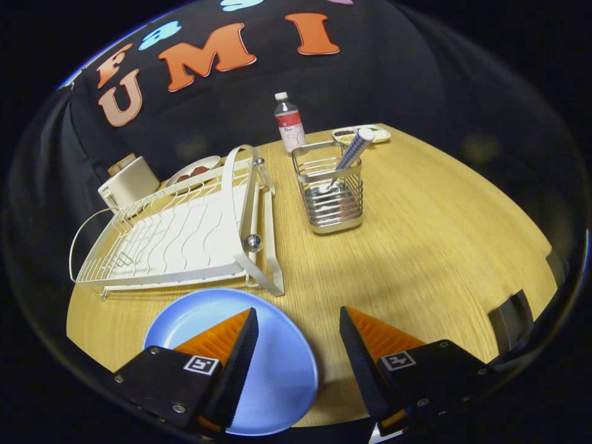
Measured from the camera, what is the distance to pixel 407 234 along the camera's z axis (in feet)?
0.725

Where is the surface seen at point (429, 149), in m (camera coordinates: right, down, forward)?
(0.329, -0.210, 0.389)

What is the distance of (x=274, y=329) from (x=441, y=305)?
163mm

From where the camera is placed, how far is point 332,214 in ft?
0.769

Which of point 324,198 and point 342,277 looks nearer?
point 342,277

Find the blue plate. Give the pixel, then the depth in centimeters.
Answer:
[263, 364], 13.4 centimeters

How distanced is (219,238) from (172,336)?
181 mm

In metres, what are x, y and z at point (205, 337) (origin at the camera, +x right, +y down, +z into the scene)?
(-0.052, 0.075, 0.090)

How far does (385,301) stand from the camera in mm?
165

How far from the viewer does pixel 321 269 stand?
215mm

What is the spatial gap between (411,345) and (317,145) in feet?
0.862

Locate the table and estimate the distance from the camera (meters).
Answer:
[436, 247], 0.194 meters

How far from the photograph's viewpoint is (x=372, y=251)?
0.711 ft

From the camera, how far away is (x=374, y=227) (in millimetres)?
244

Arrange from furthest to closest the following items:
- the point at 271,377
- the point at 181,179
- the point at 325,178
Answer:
1. the point at 181,179
2. the point at 325,178
3. the point at 271,377

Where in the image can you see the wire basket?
(330,198)

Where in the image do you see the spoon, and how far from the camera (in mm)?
(353, 152), 161 mm

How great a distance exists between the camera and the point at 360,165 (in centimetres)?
18.8

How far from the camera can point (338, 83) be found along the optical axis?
0.551 meters

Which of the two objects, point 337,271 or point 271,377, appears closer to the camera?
point 271,377

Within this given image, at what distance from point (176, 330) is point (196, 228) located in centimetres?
20.6
